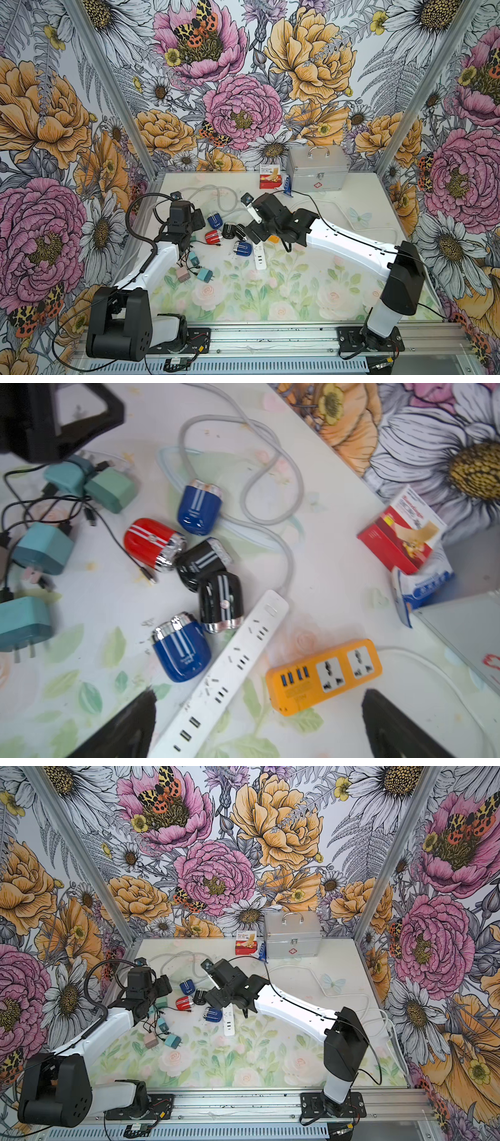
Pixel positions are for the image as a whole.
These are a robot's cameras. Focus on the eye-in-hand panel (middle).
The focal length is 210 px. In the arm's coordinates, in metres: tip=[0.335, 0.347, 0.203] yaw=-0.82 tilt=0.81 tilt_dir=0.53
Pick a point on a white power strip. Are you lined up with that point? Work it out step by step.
White power strip: at (230, 669)
Going straight down, the gripper lands at: (228, 671)
Gap right in the image ≈ 0.001 m
Gap up in the image ≈ 0.001 m
Image right, in the arm's axes = (cos(yaw), sin(yaw)) = (cos(-0.82), sin(-0.82)) = (0.682, -0.731)
Image up, in the arm's axes = (-sin(yaw), cos(yaw)) = (0.731, 0.682)
Move = gap right × image right + gap up × image up = 0.001 × (0.682, -0.731) + 0.001 × (0.731, 0.682) = (0.001, 0.000) m
New position = tip + move = (0.335, 0.347) + (0.001, 0.000) = (0.336, 0.347) m
Length of the move = √(0.001² + 0.000²) = 0.001 m
Lined up (within 0.02 m)? 0.001 < 0.02, so yes
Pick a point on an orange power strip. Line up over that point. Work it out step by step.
Orange power strip: at (324, 674)
Going straight down, the gripper lands at: (228, 671)
Gap right in the image ≈ 0.123 m
Gap up in the image ≈ -0.004 m
Image right, in the arm's axes = (cos(yaw), sin(yaw)) = (cos(-0.82), sin(-0.82)) = (0.682, -0.731)
Image up, in the arm's axes = (-sin(yaw), cos(yaw)) = (0.731, 0.682)
Move = gap right × image right + gap up × image up = 0.123 × (0.682, -0.731) + (-0.004) × (0.731, 0.682) = (0.081, -0.093) m
New position = tip + move = (0.335, 0.347) + (0.081, -0.093) = (0.416, 0.254) m
Length of the move = √(0.081² + (-0.093)²) = 0.123 m
Lined up to begin with (within 0.02 m)? 0.123 ≥ 0.02, so no
